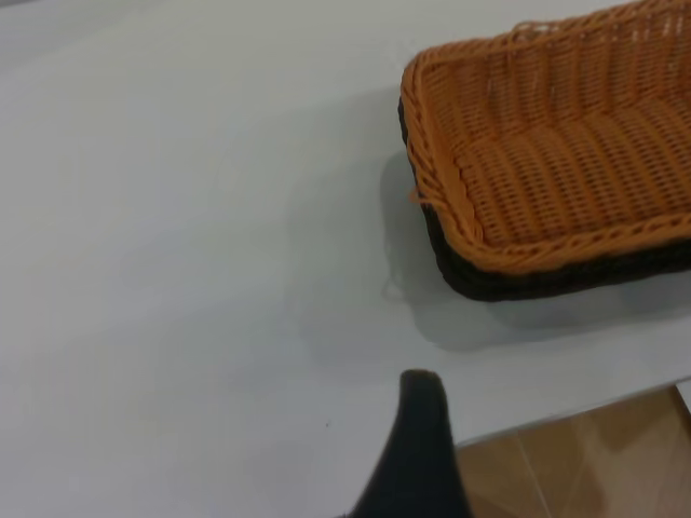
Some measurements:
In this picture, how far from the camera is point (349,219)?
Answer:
approximately 590 mm
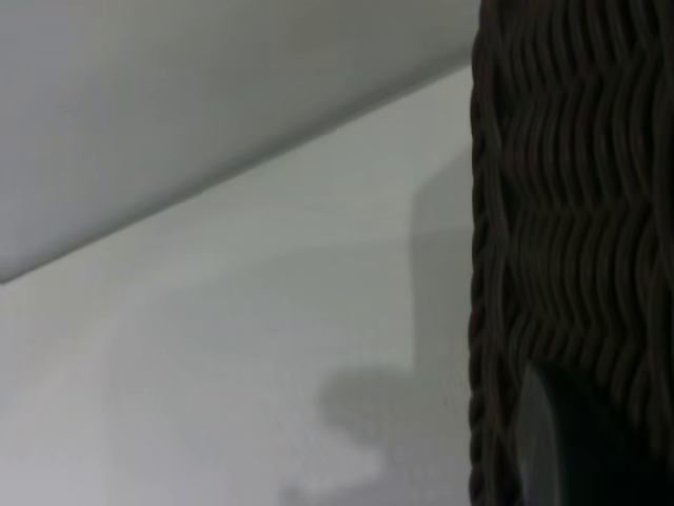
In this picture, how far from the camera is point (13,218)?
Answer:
approximately 351 mm
